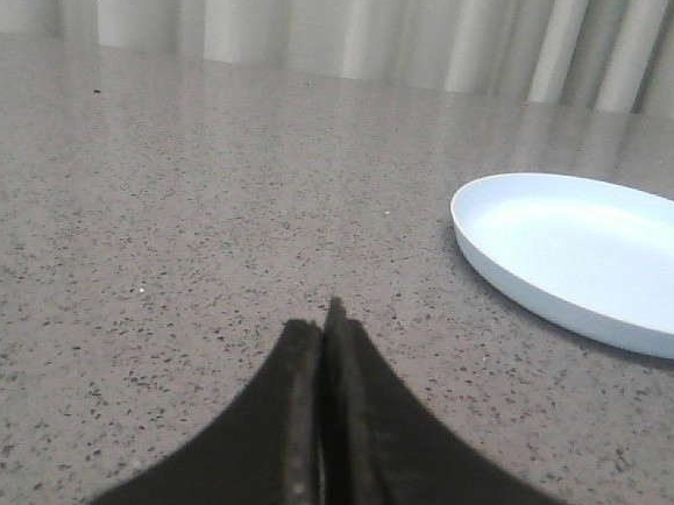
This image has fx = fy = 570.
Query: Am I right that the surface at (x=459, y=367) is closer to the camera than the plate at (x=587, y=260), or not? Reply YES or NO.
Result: YES
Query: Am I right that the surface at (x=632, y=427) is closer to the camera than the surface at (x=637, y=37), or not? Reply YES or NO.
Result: YES
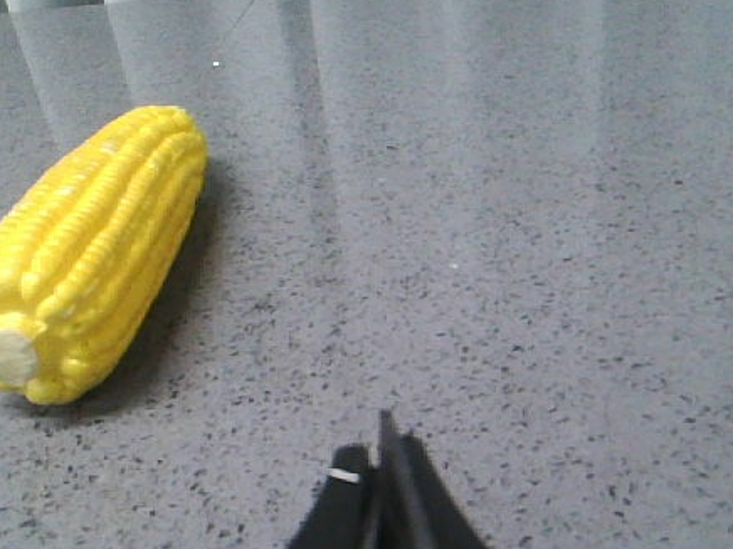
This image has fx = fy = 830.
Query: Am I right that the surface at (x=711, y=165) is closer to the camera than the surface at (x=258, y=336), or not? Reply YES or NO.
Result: NO
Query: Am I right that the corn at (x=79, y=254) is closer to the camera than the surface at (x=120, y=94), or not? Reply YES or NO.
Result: YES
